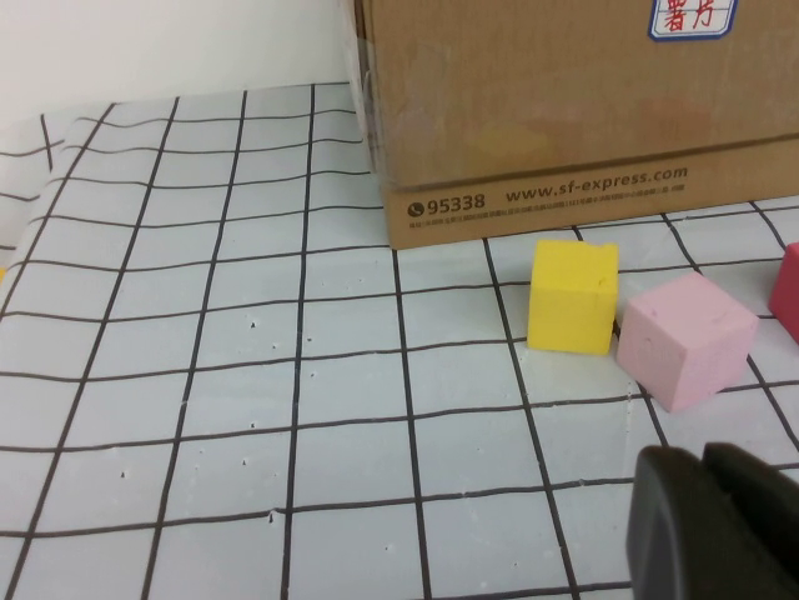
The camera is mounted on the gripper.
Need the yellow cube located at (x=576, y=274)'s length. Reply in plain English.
Estimated 49 mm.
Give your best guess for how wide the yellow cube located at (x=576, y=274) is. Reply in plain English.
About 35 mm.
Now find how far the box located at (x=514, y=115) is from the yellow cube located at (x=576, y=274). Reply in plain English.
About 85 mm, straight-line.
